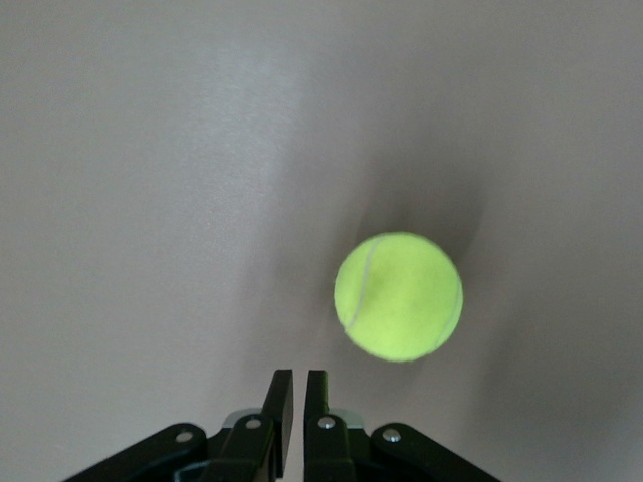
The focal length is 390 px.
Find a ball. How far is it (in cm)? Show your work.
Position in the image: (398, 295)
Opposite edges: (352, 251), (445, 343)
Size in the image = √((445 - 352)² + (343 - 251)²) = 131 px
Actual size ≈ 5.6 cm
Depth = focal length × actual size / size in the image = 390 × 5.6 / 131 = 16.7 cm
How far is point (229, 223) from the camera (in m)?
0.20
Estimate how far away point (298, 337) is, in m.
0.21
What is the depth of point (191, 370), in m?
0.22
